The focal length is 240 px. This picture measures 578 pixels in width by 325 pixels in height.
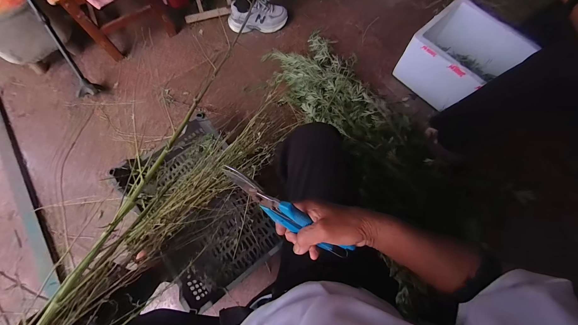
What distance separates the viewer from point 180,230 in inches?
26.60

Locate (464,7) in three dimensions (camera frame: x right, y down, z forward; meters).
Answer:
(0.558, -0.492, 0.775)

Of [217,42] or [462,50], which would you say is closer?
[462,50]

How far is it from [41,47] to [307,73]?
917 mm

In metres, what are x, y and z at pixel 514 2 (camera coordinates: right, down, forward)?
(0.790, -0.560, 0.855)

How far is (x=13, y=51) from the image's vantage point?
31.10 inches

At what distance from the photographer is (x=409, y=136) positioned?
2.433 ft

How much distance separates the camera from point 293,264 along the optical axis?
0.640m

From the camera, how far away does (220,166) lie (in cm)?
70.5

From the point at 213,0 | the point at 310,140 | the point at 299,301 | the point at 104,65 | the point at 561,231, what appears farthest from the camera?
the point at 213,0

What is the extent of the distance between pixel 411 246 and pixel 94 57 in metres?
1.218

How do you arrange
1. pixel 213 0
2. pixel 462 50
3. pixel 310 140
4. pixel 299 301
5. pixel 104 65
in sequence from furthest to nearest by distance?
pixel 213 0
pixel 104 65
pixel 462 50
pixel 310 140
pixel 299 301

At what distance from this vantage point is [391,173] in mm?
696

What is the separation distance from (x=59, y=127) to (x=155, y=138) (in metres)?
0.322

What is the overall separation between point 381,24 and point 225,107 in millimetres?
687

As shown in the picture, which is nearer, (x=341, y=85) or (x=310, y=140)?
(x=310, y=140)

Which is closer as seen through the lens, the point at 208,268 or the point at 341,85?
the point at 208,268

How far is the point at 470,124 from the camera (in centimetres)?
67.7

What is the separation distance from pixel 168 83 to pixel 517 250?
3.947ft

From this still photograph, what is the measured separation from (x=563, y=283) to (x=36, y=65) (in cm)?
142.5

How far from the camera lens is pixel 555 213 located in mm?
623

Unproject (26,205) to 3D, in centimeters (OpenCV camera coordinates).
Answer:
(-80.3, 13.2, 74.6)

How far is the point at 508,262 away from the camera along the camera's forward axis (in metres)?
0.659
